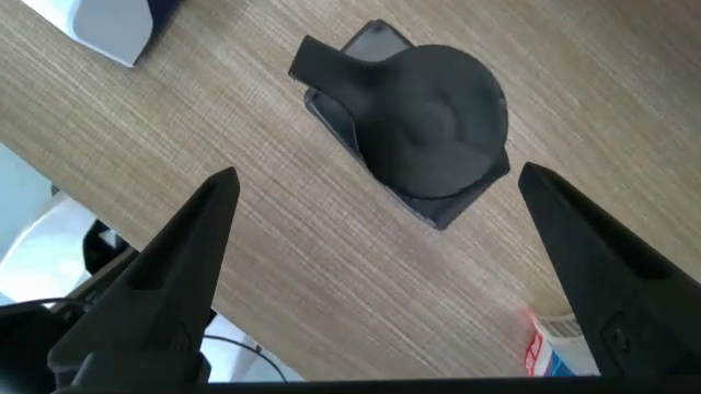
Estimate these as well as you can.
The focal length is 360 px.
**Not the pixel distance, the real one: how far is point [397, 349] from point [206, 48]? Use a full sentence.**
Going straight from point [397, 349] to point [206, 48] covers 21.2 centimetres.

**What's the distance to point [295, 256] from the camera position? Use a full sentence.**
Looking through the camera, point [295, 256] is about 21.8 centimetres away.

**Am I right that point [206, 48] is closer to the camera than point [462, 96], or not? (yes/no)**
No

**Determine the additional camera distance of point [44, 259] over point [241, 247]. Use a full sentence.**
The depth gap between point [241, 247] and the farther point [44, 259] is 58.5 centimetres.

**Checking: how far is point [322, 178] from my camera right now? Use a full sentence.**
The camera sees point [322, 178] at a depth of 20.9 centimetres.

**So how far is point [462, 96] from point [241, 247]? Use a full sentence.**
As the crow flies, point [462, 96] to point [241, 247] is 17.5 centimetres.

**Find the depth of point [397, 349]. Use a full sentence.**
From the look of it, point [397, 349] is 22.5 centimetres from the camera.

